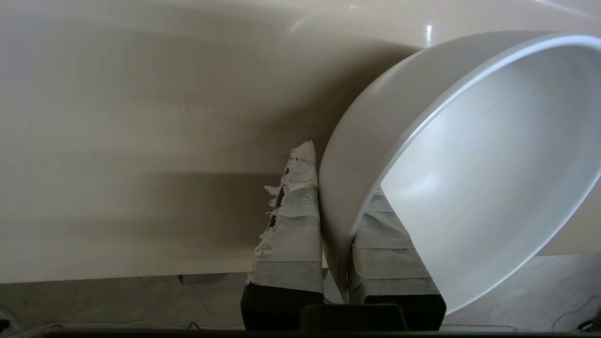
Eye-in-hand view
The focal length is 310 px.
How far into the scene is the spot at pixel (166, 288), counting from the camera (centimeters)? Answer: 142.9 cm
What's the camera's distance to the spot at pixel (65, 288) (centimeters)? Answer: 128.7 cm
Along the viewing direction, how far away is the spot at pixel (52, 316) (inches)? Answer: 52.7 in
